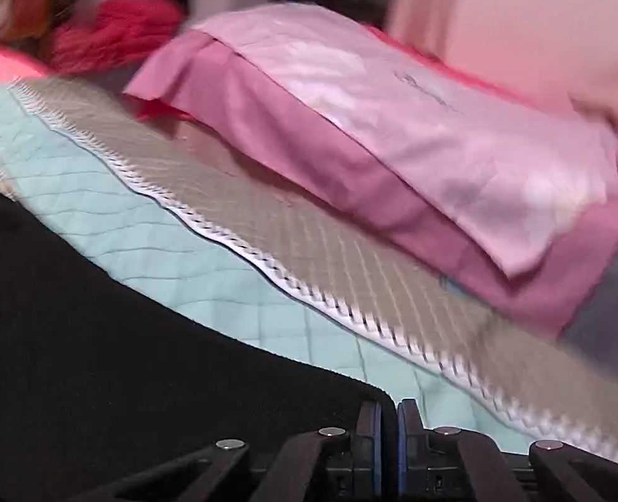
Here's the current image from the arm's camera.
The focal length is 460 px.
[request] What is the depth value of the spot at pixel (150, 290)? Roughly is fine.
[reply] I'd estimate 270 mm.
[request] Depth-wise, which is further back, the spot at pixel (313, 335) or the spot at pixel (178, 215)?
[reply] The spot at pixel (178, 215) is further.
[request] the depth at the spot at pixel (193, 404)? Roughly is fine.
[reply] 204 mm or so.
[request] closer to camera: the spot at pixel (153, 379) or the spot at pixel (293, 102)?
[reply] The closer one is the spot at pixel (153, 379).
